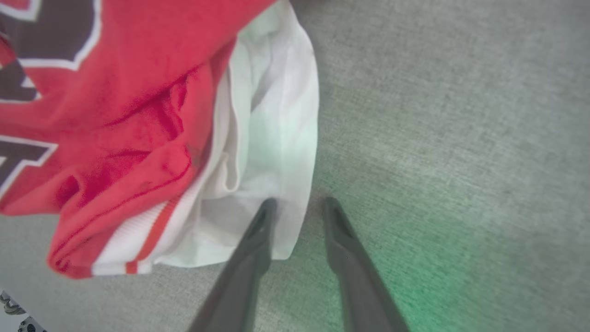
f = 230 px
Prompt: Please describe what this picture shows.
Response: A red garment with black, white-outlined markings lies with white fabric on a grey textured surface, with two blurred dark gripper fingers at the bottom and a faint green glow at the lower right.

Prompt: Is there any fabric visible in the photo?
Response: Yes, there is.

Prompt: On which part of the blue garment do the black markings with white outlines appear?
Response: The garment is red, not blue.

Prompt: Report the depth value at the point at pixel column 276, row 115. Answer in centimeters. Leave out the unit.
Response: 9.2

